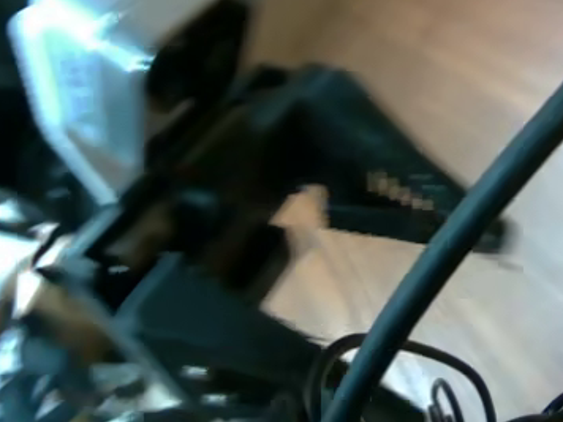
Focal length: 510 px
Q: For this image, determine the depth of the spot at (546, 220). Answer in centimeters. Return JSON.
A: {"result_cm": 37.1}
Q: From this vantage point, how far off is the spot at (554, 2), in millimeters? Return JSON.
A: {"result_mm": 445}
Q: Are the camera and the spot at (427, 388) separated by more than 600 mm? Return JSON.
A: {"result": false}
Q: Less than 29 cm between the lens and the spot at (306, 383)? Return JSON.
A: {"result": true}
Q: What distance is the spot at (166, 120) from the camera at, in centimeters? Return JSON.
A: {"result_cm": 13.5}
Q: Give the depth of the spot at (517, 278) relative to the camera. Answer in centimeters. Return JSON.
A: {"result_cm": 37.0}
